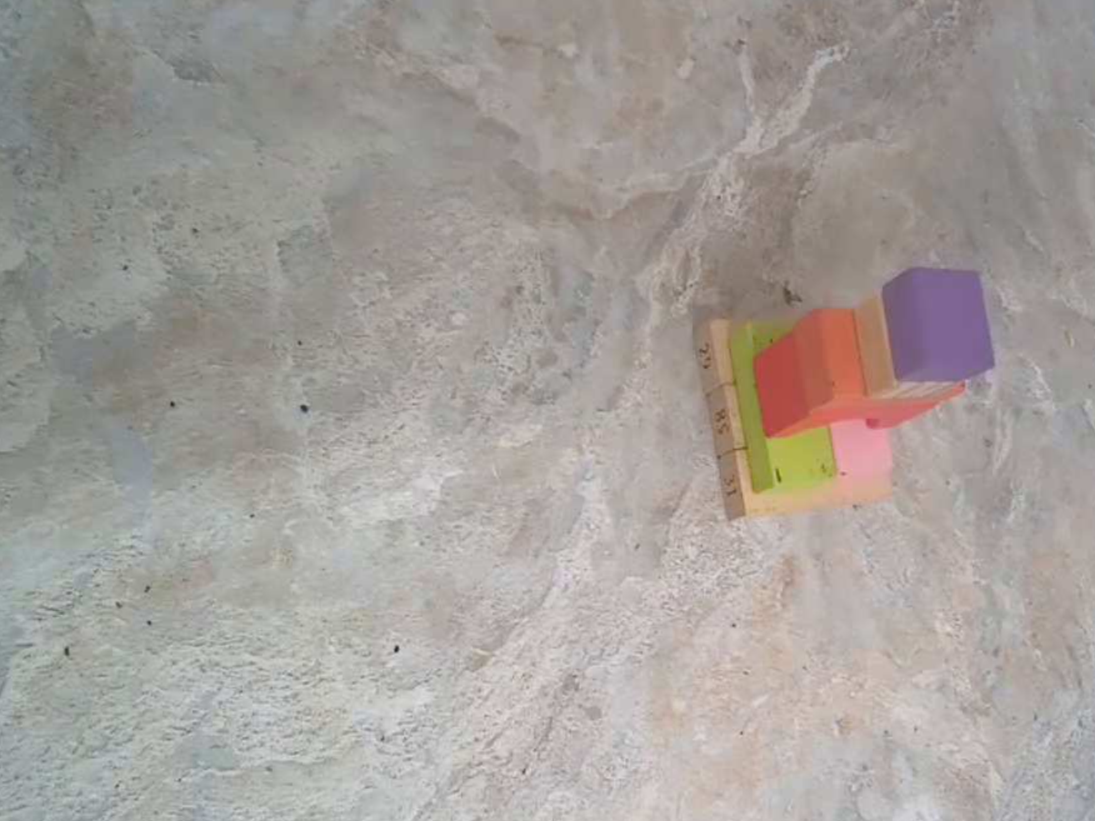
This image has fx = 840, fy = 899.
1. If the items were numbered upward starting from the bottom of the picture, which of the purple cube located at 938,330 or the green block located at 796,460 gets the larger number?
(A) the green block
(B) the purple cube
B
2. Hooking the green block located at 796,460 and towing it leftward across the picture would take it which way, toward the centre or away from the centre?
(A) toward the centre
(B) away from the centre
A
